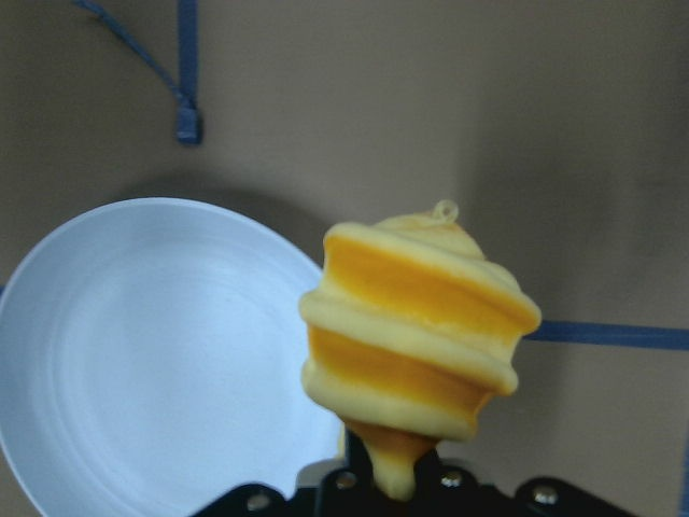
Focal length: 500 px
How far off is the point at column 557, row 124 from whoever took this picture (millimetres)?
221 millimetres

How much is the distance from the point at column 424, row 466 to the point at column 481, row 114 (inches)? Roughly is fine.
6 inches

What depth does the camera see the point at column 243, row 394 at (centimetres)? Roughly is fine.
26 centimetres

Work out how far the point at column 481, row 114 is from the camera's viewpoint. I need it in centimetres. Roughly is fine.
23 centimetres

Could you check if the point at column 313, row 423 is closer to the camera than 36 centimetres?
yes

